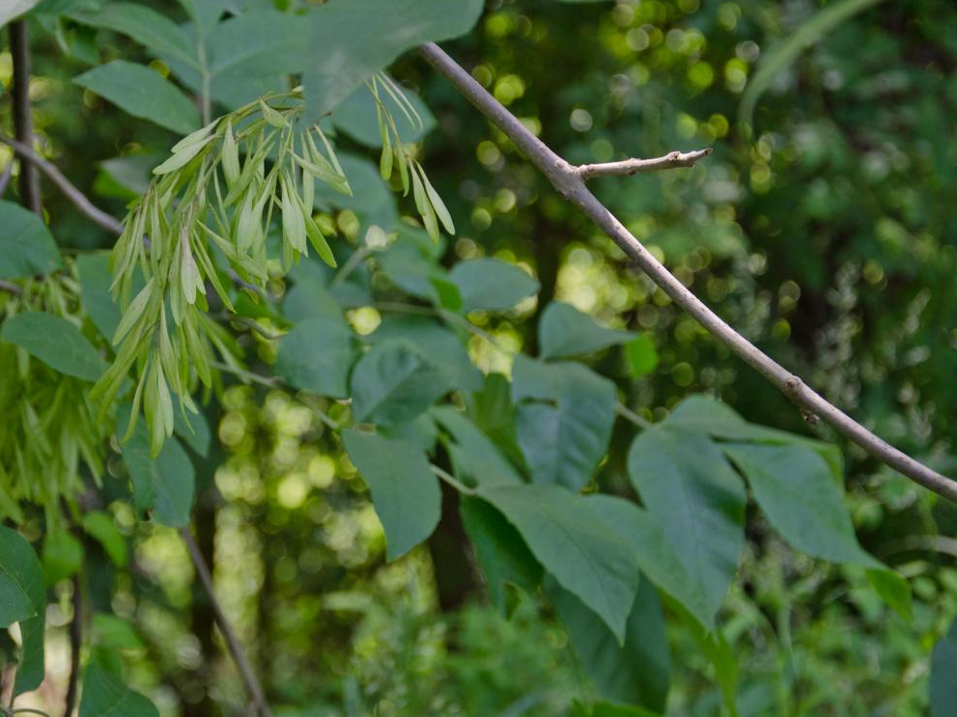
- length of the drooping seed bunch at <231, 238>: 15.4 cm.
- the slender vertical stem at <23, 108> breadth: 0.9 cm.
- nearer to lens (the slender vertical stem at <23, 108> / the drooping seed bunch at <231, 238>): The drooping seed bunch.
